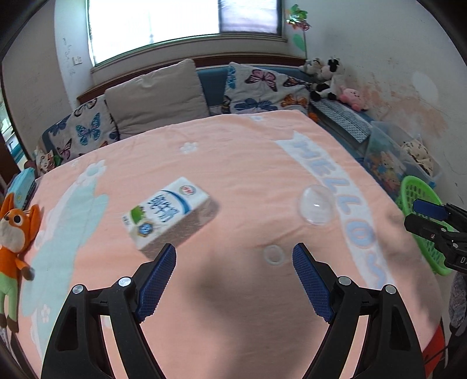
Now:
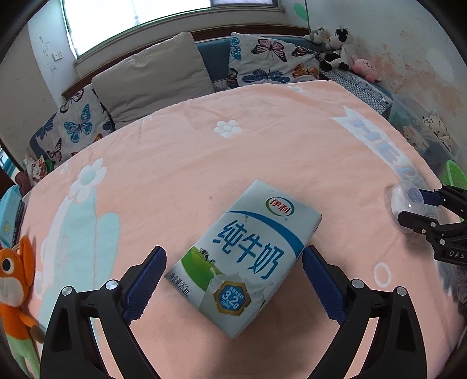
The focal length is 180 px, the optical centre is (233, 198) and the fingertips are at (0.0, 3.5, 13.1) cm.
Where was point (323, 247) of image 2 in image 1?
[218, 225]
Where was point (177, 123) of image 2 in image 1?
[157, 141]
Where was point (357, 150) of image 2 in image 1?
[281, 164]
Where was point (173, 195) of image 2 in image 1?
[142, 186]
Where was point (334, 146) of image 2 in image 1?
[262, 161]
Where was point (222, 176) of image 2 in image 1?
[173, 177]
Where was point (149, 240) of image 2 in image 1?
[122, 210]
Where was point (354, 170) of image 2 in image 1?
[270, 178]
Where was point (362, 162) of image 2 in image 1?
[281, 173]
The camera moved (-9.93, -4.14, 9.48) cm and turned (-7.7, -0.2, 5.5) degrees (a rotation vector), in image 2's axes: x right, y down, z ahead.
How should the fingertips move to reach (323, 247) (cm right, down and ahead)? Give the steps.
Same point in image 1: (218, 225)
Lens distortion: too large to triangulate
Estimated depth ≈ 14.9 cm
Right of the camera ≈ 8.4 cm
Down from the camera ≈ 4.6 cm
From the fingertips = (right, down, depth) − fingertips = (8.4, 4.6, 14.9) − (0.0, 3.5, 13.1) = (8.4, 1.1, 1.8) cm
Between the fingers? no
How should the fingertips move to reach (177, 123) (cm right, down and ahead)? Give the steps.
Same point in image 1: (157, 141)
Lens distortion: too large to triangulate
Estimated depth ≈ 27.8 cm
Right of the camera ≈ -9.5 cm
Down from the camera ≈ -12.7 cm
From the fingertips = (right, down, depth) − fingertips = (-9.5, -12.7, 27.8) − (0.0, 3.5, 13.1) = (-9.5, -16.2, 14.7) cm
Between the fingers? no
